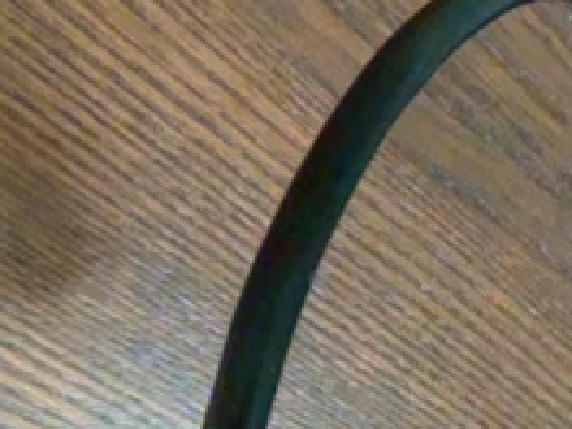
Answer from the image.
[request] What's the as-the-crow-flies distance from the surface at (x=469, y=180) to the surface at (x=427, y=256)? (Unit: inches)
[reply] 0.6in
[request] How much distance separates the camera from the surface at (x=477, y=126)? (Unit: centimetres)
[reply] 13.9cm
